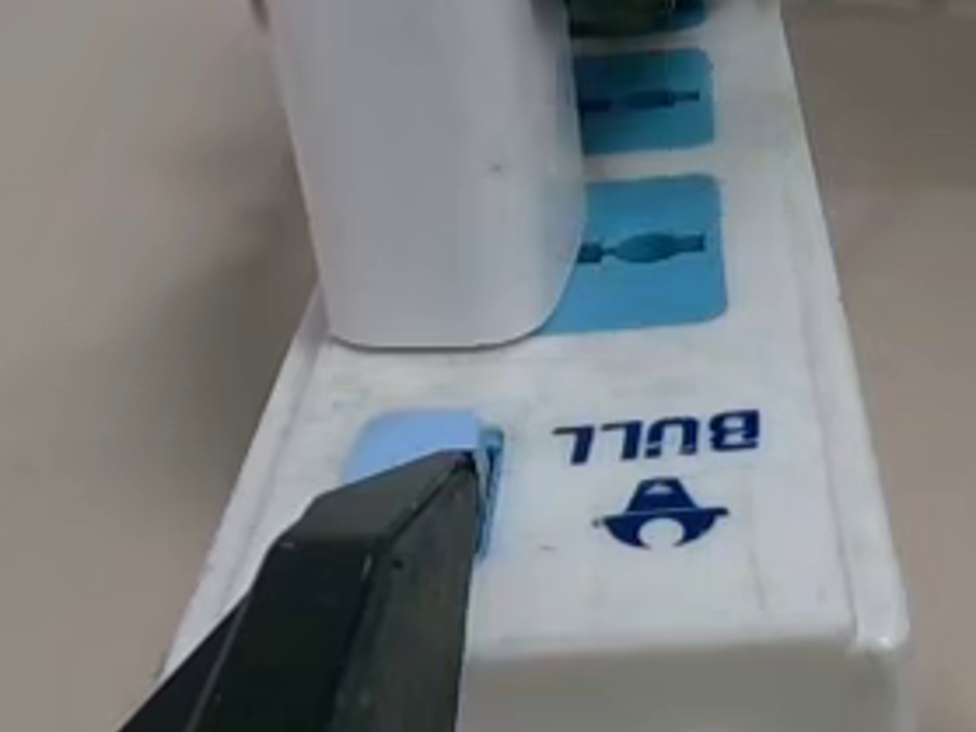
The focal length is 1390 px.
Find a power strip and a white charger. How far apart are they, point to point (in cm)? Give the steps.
Power strip: pixel (673, 558), depth: about 11.0 cm
White charger: pixel (414, 71), depth: about 12.2 cm
Offset in the image plane: about 4.8 cm
Depth offset = 12.2 - 11.0 = 1.2 cm
Distance = sqrt(offset in the image plane^2 + depth offset^2) = sqrt(4.8^2 + 1.2^2) = 4.9 cm
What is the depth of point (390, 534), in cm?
8.4
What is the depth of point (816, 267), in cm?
14.6
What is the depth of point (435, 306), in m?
0.14
